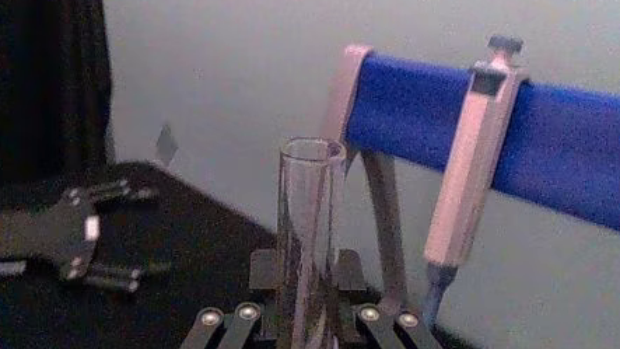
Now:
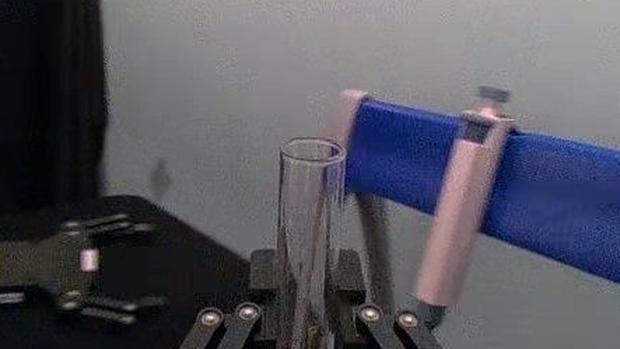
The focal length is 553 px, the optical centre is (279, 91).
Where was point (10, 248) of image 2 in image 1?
[10, 218]
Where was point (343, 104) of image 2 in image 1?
[347, 61]
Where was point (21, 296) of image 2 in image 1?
[24, 266]
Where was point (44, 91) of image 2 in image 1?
[45, 59]
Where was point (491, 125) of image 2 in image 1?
[503, 76]
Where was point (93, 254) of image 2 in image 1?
[95, 222]
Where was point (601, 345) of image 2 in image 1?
[615, 298]
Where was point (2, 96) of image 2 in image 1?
[3, 65]
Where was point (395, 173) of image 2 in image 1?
[401, 130]
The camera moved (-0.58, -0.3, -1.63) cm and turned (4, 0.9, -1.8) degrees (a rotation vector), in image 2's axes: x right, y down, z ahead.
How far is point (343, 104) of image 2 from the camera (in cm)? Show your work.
In image 1: (347, 61)
Lens distortion: small
Corrected for the turn = (347, 61) rotated by (-4, -0.9, 1.8) degrees = (338, 102)
Parallax in x = 338 − 343 = -5 px, too small to triangulate
Depth ≈ 44.3 cm
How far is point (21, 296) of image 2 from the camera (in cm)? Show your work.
In image 1: (24, 266)
Lens distortion: small
Corrected for the turn = (24, 266) rotated by (-4, -0.9, 1.8) degrees = (1, 302)
Parallax in x = 1 − 21 = -20 px
Pixels from centre = 1 − 279 = -278 px
Depth = (focal length × move right − pixels from centre × move ahead) / parallax = (553 × (-0.58) − (-278) × (-1.63)) / (-20) = (-320.74 − 453.14) / (-20) = -773.88 / (-20) = 38.7 cm
